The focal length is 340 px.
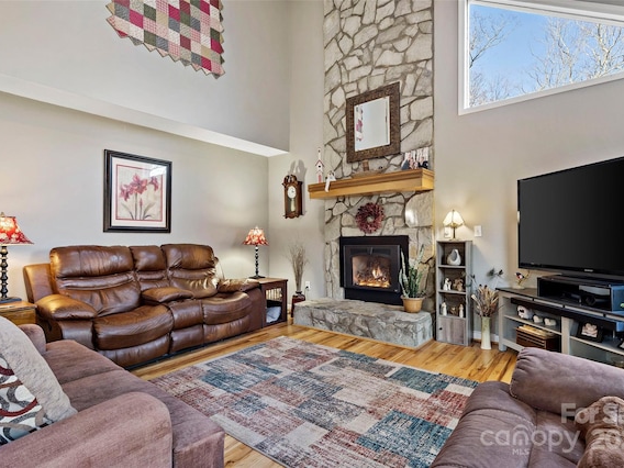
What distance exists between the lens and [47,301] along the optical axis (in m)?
2.85

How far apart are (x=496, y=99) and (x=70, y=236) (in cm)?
461

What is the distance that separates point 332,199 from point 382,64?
1.82 meters

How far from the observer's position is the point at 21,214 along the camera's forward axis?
3.30 metres

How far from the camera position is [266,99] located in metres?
4.93

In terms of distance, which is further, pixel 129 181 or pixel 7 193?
pixel 129 181

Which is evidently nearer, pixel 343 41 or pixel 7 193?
pixel 7 193

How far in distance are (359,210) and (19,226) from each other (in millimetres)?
3537

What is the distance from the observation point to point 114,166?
3.90 metres

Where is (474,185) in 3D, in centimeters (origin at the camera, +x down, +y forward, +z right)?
(-52, 358, 172)

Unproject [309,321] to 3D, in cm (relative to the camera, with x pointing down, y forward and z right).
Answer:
(107, 421, -3)

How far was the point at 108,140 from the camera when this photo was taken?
3856 millimetres

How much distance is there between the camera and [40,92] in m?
3.12

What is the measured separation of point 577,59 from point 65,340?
4.83 m

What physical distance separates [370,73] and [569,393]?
4132 mm

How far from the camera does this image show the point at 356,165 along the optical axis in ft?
14.8

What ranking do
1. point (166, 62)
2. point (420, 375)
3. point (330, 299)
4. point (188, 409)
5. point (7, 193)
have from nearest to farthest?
point (188, 409) < point (420, 375) < point (7, 193) < point (166, 62) < point (330, 299)

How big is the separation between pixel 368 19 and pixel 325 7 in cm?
82

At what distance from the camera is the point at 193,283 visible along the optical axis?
402 centimetres

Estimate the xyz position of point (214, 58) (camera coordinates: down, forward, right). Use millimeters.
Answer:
(-2154, 4273, -1188)

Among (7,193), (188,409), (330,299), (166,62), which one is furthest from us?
(330,299)

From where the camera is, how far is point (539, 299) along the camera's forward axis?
2.78m

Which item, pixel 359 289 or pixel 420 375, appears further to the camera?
pixel 359 289
